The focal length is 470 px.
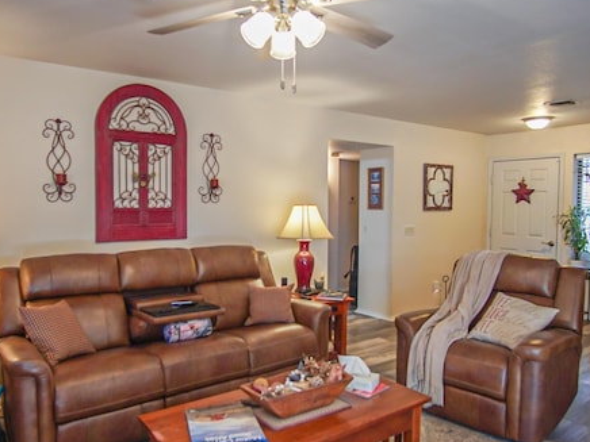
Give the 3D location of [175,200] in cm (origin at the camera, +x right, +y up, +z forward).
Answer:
(-99, 17, 386)

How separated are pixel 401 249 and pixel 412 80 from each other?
8.13ft

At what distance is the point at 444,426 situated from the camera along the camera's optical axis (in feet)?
10.0

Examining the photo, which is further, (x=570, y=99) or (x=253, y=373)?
(x=570, y=99)

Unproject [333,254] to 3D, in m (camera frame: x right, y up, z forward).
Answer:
(0.56, -0.50, 7.01)

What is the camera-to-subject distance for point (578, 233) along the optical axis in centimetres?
567

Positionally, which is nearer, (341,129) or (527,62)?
(527,62)

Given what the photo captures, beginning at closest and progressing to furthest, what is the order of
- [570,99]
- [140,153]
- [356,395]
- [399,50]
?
[356,395]
[399,50]
[140,153]
[570,99]

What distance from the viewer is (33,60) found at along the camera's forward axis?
316 cm

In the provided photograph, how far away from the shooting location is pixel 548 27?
104 inches

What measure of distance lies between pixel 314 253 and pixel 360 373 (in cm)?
260

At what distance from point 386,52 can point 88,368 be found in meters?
2.58

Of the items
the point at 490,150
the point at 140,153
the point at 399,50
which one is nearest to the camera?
the point at 399,50

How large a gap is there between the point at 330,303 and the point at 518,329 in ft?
4.88

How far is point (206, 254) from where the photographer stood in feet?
12.1

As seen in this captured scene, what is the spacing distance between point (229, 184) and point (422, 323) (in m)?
2.00

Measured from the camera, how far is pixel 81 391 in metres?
2.43

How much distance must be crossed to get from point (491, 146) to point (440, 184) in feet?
3.85

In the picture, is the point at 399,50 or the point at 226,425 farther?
the point at 399,50

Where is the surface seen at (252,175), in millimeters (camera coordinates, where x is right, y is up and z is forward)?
(-397, 423, 4344)

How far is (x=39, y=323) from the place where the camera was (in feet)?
8.65

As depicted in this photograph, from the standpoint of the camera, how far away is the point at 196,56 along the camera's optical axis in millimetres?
3104

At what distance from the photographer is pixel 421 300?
6.02 m
